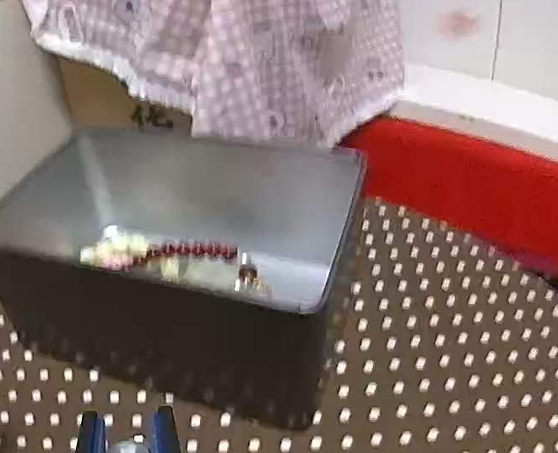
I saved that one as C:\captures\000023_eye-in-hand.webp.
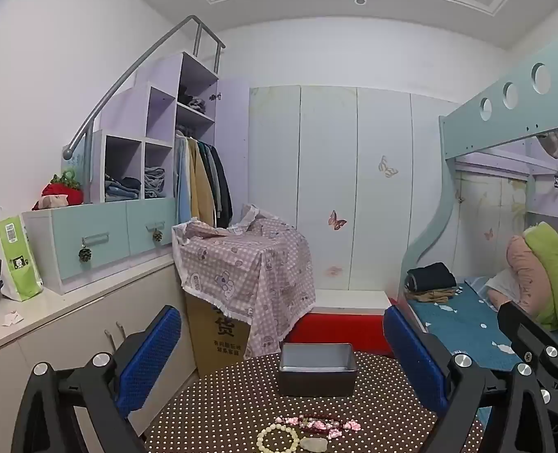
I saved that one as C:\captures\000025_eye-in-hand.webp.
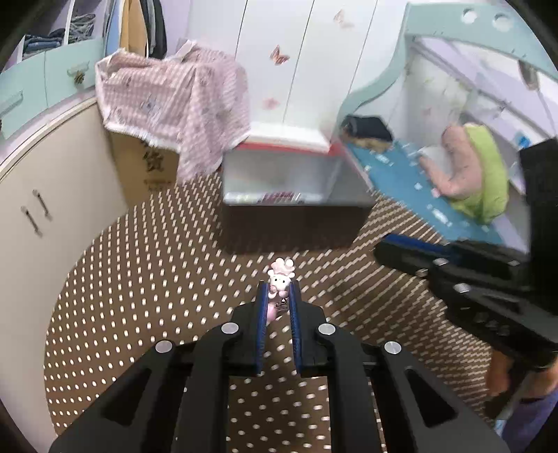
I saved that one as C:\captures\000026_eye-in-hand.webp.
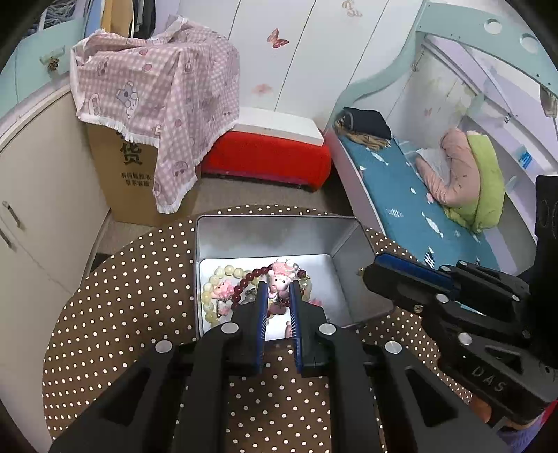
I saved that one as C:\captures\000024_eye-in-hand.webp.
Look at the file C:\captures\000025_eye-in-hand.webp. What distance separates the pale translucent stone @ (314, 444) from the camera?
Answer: Approximately 0.278m
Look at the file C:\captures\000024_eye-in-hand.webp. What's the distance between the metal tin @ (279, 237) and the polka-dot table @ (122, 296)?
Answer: Approximately 0.161m
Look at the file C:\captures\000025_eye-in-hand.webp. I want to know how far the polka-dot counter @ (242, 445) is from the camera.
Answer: Approximately 0.279m
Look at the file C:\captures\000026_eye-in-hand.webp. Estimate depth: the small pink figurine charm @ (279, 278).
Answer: Approximately 0.131m
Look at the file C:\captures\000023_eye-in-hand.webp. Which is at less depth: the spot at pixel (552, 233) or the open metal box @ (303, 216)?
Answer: The open metal box @ (303, 216)
